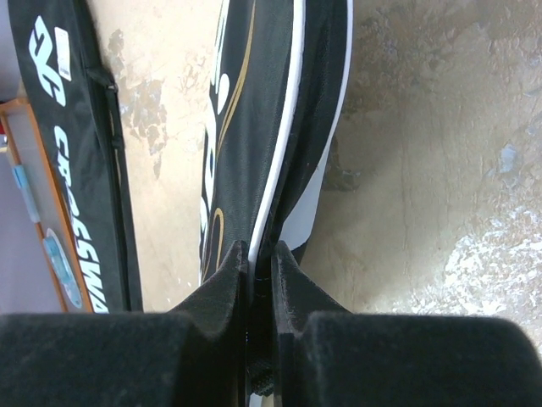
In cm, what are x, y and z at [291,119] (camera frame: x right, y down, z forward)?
(0.7, -2.7, 11.9)

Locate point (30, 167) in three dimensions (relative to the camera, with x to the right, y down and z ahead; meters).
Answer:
(-0.449, -0.067, 0.674)

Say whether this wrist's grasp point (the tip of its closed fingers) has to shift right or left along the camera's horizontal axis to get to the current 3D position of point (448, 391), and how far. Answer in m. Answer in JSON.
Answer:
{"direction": "right", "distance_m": 0.019}

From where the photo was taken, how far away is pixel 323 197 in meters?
0.297

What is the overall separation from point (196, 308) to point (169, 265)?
427 millimetres

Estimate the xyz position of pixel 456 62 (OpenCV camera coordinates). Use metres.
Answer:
(0.106, -0.080, 0.210)

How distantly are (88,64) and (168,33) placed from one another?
14.4 cm

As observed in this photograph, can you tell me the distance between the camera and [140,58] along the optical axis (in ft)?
1.312

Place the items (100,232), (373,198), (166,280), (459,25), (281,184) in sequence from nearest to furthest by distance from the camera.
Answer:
(281,184)
(459,25)
(373,198)
(166,280)
(100,232)

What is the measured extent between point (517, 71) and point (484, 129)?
0.107 ft

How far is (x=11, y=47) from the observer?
610mm

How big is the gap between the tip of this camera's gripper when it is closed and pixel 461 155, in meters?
0.147

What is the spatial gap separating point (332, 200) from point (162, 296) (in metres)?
0.338

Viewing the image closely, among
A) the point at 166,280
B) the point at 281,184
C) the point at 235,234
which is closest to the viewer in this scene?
the point at 281,184

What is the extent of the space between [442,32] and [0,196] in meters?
0.925

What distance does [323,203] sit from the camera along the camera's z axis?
0.298m

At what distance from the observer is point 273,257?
12.2 centimetres

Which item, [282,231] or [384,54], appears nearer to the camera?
[282,231]

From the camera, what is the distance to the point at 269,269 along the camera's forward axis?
0.402 ft

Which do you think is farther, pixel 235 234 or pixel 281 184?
pixel 235 234

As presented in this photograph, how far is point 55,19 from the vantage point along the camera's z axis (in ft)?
1.481

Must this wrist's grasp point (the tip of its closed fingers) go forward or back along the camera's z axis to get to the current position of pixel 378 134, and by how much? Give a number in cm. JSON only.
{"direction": "forward", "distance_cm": 10.3}

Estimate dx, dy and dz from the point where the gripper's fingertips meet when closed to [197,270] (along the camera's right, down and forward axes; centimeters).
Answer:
(-8.5, 6.3, 29.5)

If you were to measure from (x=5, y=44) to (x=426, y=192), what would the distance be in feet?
2.288

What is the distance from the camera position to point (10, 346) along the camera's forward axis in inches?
1.24

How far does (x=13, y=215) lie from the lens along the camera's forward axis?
80.5 cm

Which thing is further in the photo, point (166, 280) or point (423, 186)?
point (166, 280)
